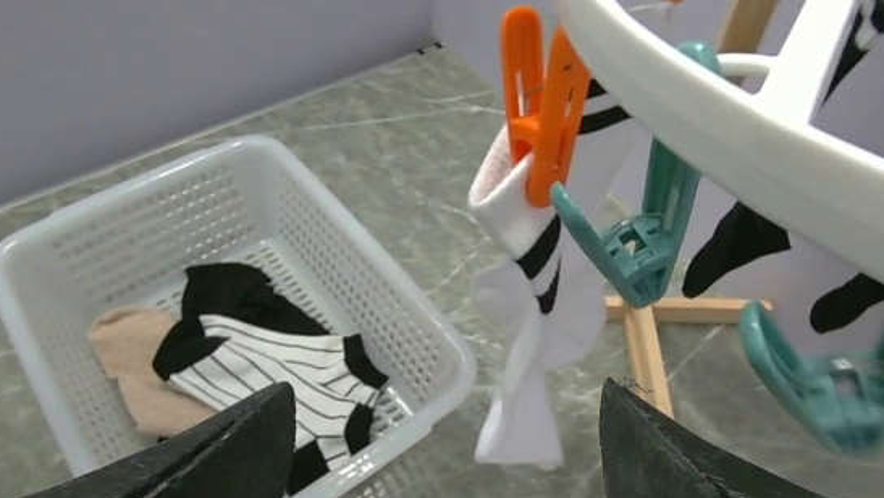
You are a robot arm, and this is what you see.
[INFO] the orange clip depth estimate: 19.7 cm.
[INFO] pixel of the white sock: 522,359
